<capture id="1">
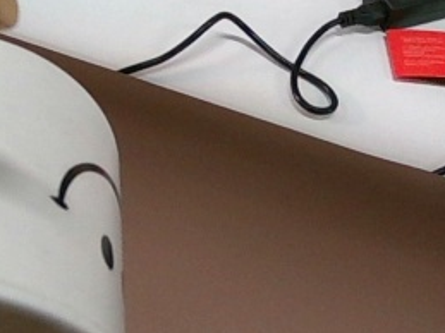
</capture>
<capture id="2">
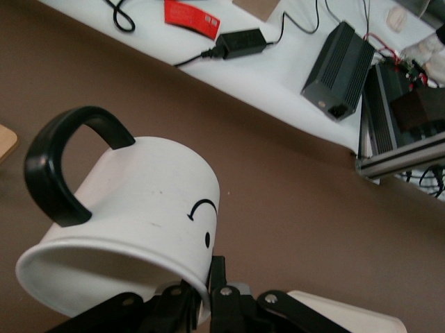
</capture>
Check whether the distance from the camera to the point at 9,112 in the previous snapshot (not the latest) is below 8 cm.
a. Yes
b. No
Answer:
b
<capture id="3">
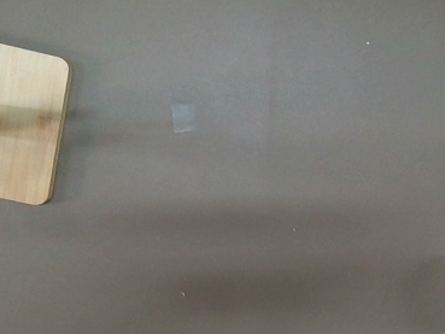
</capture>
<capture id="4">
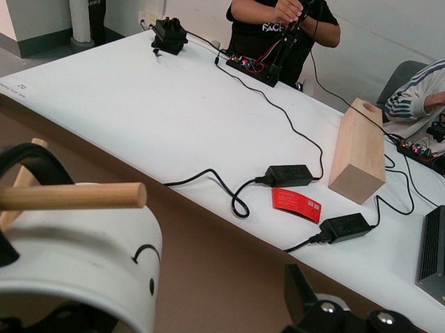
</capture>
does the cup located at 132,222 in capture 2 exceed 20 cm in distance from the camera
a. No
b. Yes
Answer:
a
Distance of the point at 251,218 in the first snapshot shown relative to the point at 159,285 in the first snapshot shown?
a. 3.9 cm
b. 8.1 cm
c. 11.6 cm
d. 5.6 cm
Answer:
b
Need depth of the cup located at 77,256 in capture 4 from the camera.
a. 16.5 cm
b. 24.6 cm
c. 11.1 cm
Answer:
c
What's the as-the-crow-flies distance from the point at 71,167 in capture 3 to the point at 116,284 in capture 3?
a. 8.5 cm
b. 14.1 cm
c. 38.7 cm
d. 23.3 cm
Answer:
b
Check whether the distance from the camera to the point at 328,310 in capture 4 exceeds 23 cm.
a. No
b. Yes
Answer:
a
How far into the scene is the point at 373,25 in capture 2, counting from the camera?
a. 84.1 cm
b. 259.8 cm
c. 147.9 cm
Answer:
a
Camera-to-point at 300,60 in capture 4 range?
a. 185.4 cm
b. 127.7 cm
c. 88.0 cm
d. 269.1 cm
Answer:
b
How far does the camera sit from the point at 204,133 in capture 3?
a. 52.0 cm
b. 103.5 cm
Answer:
a
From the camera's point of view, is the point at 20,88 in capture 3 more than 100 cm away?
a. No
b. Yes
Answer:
a
